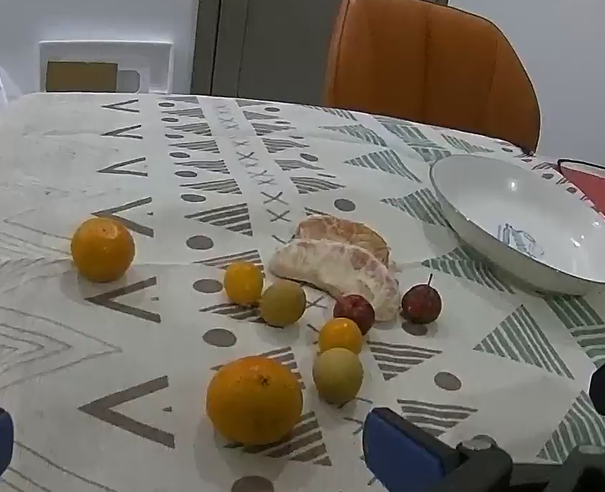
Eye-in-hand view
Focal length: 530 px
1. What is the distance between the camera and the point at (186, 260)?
0.346 m
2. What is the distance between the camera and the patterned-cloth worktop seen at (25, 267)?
0.298 m
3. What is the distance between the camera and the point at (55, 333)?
0.258 m
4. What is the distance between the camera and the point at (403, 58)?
0.928 m
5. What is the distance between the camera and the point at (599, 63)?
1.156 m
